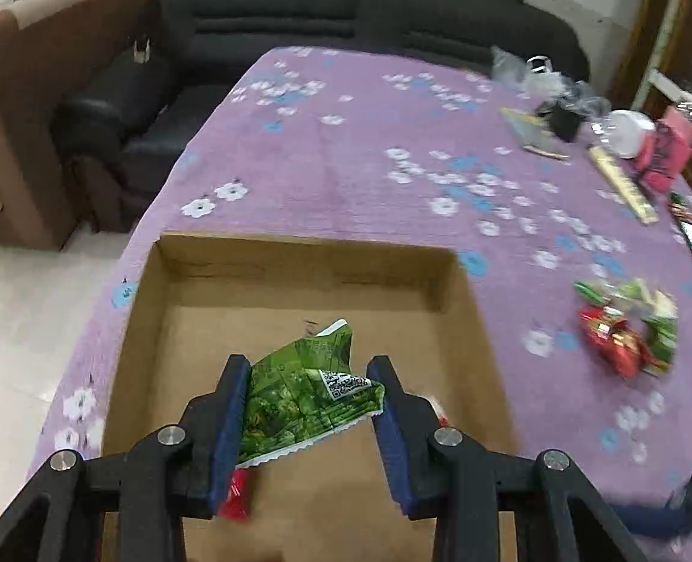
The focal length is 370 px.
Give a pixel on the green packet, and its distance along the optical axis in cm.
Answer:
(306, 396), 10.2 cm

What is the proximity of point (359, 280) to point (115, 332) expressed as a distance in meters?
0.168

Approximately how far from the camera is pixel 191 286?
0.757ft

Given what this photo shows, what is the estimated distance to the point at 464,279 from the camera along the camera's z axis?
0.236 m

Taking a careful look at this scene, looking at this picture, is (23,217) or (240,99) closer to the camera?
(240,99)

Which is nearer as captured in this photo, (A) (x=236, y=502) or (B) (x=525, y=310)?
(A) (x=236, y=502)

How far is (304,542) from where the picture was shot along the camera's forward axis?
0.153 m

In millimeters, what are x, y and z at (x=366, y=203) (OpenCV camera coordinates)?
(19, -66, 316)

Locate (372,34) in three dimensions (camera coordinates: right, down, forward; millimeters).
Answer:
(118, -887, 1130)

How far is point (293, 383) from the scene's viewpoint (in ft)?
0.344

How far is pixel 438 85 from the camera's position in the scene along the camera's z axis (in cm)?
51.7

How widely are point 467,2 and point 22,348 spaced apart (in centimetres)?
202.5

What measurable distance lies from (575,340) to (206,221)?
0.314 metres

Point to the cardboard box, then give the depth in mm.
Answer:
(458, 288), 241 mm

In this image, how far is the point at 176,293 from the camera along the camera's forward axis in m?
0.227

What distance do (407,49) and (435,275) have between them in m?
1.241

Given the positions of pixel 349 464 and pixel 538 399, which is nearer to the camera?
pixel 349 464

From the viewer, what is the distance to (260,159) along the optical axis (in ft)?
1.084

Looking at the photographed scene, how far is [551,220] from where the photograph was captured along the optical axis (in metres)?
0.344
